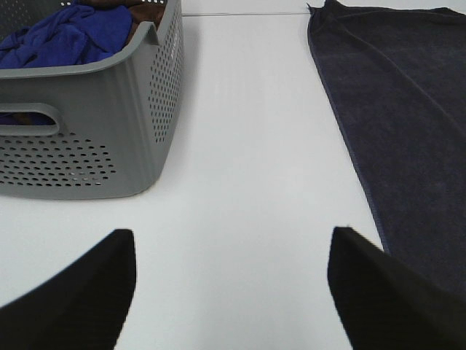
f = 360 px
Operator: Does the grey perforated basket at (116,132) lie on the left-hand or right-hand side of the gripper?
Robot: Left.
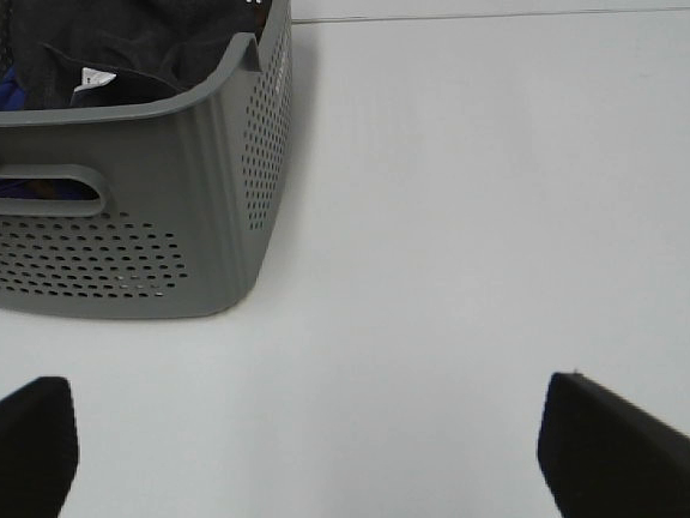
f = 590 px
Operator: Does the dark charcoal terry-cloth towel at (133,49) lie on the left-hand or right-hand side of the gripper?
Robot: Left.
